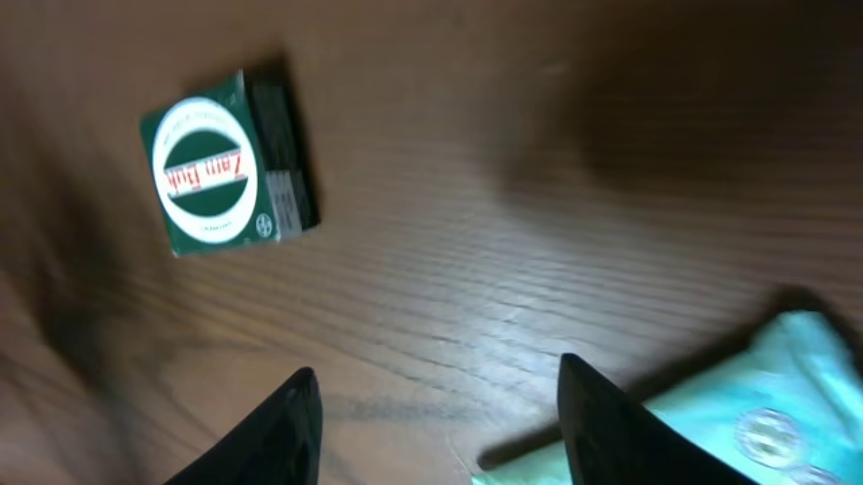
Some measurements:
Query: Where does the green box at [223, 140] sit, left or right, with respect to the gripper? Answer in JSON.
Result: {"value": "left"}
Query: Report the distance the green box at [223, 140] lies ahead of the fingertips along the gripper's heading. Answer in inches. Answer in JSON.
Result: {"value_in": 3.8}
